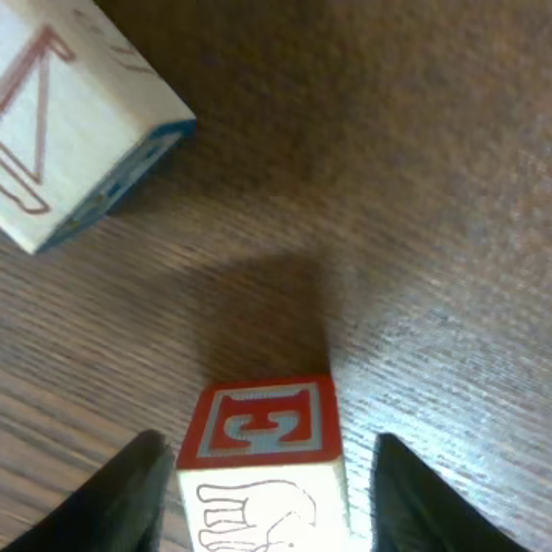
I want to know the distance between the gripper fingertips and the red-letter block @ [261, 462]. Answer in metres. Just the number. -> 0.007
